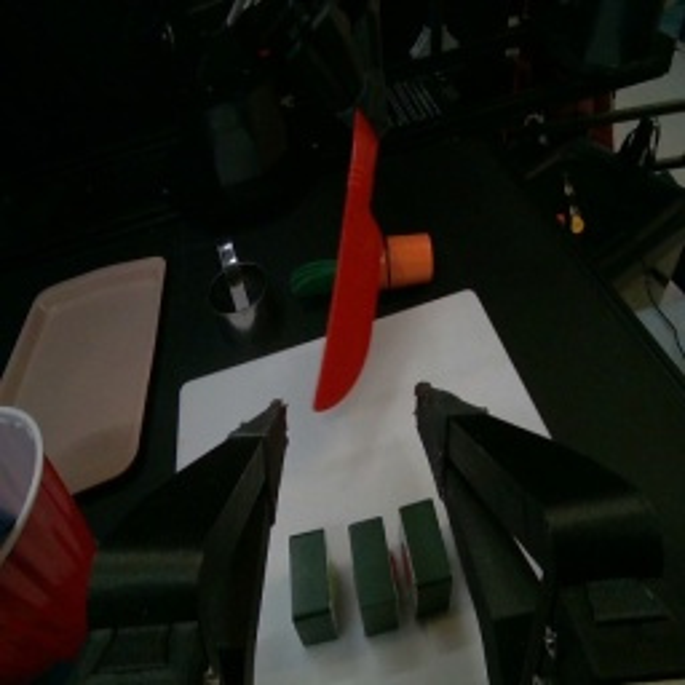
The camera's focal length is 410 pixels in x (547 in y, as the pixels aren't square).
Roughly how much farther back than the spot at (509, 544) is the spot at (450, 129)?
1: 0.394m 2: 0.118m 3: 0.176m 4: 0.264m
1
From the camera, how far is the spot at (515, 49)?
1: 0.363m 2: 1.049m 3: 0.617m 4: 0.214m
3
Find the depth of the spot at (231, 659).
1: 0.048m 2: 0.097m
2
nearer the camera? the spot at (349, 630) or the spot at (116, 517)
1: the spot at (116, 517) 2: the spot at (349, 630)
2
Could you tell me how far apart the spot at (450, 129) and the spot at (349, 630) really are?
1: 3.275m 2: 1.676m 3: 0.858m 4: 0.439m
4
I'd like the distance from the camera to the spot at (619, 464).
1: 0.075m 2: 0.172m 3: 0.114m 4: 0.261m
4
